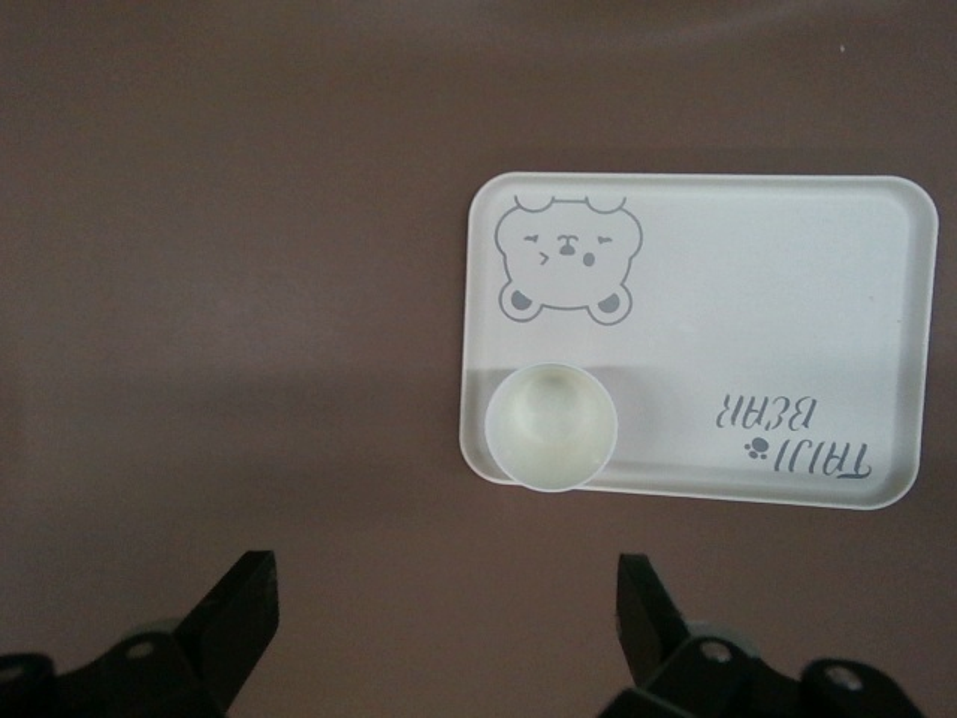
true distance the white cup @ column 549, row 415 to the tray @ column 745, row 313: 15.2 cm
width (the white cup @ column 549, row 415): 9.0 cm
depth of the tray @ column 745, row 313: 39.8 cm
